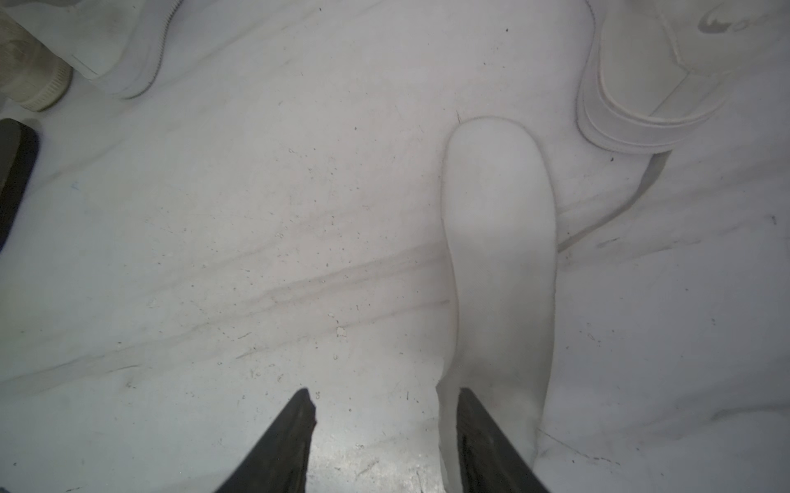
Input: From the wrist cam's point of view, where is the white insole located at <498, 197> relative to the gripper's aim, horizontally and vertically, in inches? Answer in a sentence.
Output: Centering the claw on the white insole located at <498, 197> means moving it 3.3 in right and 1.0 in up.
Input: Estimate how much forward motion is left before the fingertips draw level with the white insole located at <498, 197>. Measure in inches. Answer in a sentence.
Output: Projected onto the approach axis, the distance from the fingertips to the white insole located at <498, 197> comes to 5.6 in.
